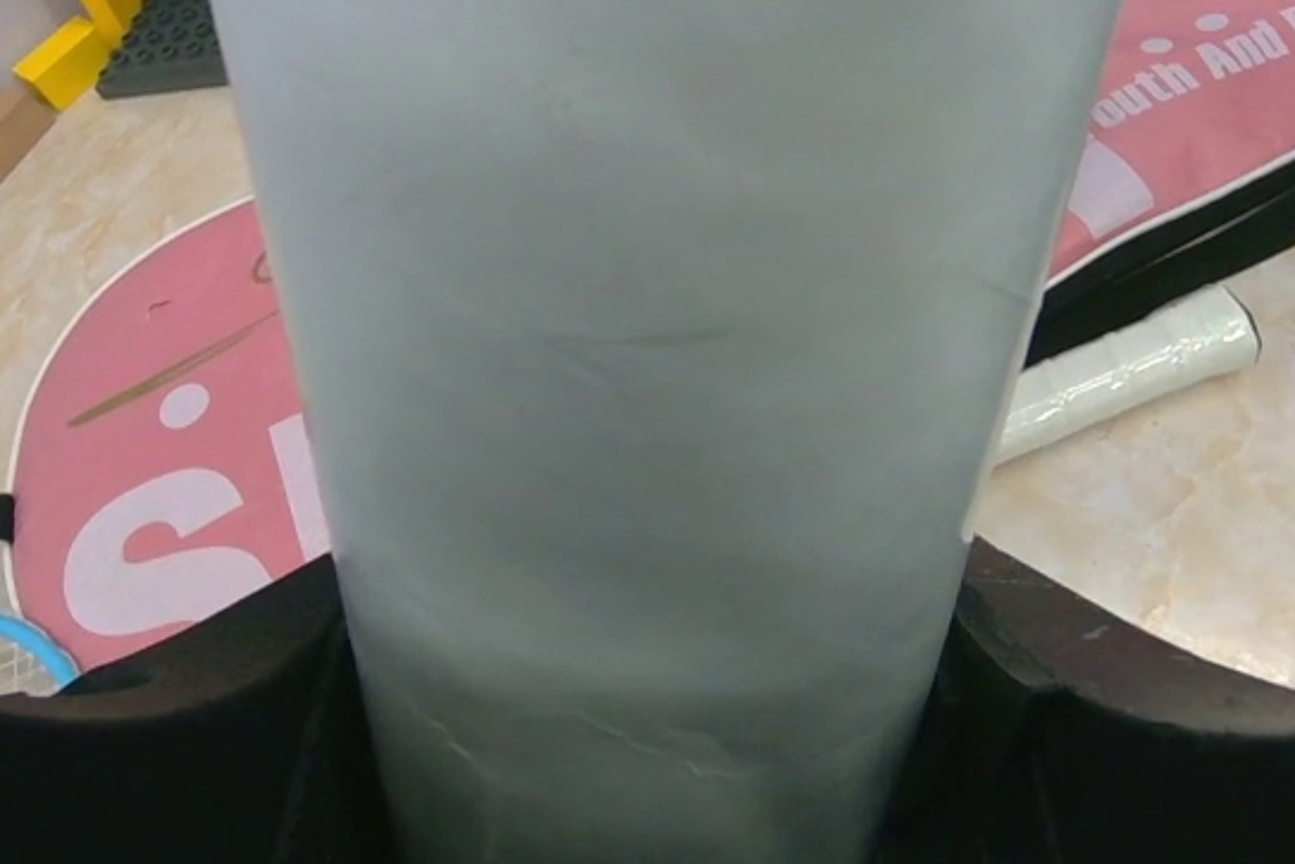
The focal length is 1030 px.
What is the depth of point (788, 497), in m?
0.07
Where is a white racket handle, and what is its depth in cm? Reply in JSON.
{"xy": [1193, 340], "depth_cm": 34.6}
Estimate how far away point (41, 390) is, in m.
0.44
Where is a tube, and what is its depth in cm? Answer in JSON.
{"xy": [666, 29], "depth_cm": 5.5}
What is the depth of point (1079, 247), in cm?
37.5
